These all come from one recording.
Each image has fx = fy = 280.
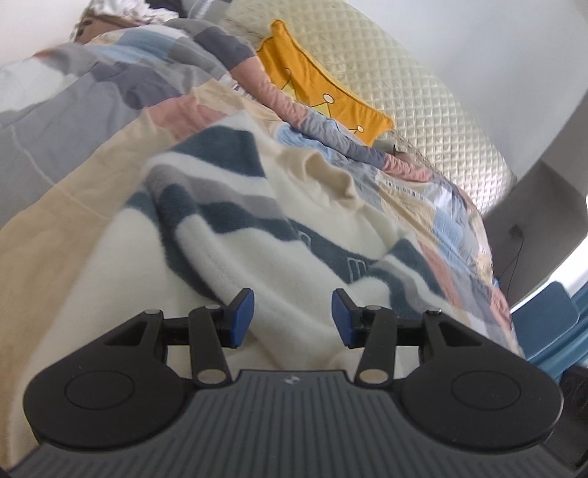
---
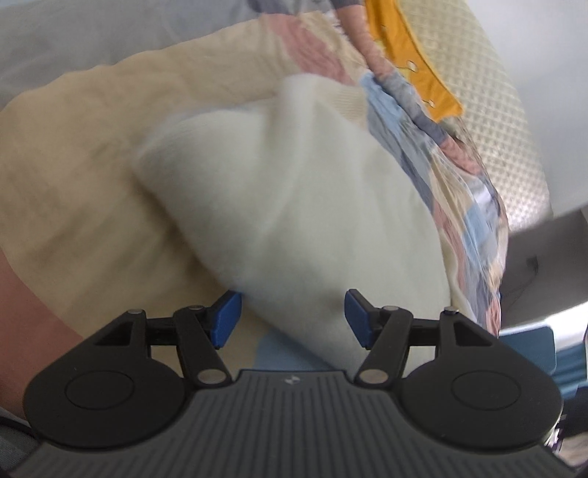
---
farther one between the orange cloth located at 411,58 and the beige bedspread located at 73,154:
the orange cloth
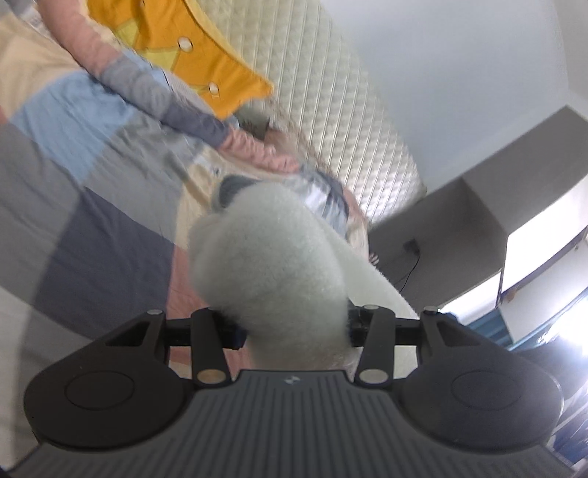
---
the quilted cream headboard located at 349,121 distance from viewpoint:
40.4 inches
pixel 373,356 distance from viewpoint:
2.7 inches
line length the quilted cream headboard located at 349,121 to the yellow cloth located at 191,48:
26.1 inches
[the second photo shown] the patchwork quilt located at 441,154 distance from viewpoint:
32.8 inches
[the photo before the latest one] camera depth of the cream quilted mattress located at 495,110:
38.3 inches
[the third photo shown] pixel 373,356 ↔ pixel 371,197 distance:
51.2 inches
